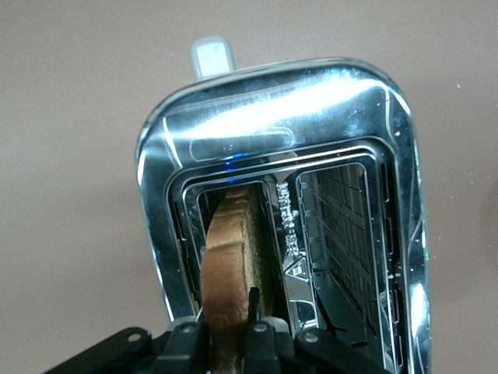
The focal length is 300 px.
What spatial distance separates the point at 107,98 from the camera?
0.316 m

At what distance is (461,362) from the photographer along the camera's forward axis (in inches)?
15.69

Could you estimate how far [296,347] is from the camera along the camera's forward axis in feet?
0.361

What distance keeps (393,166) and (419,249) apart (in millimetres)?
52

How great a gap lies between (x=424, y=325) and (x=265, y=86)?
165 mm

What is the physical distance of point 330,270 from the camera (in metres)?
0.284

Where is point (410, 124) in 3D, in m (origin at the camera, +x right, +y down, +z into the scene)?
(0.081, -0.034, 0.154)

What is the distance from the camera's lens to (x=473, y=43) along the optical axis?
1.059 ft

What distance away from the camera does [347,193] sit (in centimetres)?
19.1

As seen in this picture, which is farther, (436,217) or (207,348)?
(436,217)

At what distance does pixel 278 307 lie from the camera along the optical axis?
180 millimetres

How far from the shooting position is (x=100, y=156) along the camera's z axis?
32.8 centimetres

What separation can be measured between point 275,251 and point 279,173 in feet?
0.146

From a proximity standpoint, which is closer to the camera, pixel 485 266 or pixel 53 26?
pixel 53 26

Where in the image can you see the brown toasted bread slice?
(231, 261)

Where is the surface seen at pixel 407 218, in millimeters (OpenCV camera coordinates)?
(85, 15, 163)

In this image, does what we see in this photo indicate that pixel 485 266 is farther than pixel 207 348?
Yes

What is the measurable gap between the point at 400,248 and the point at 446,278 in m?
0.274
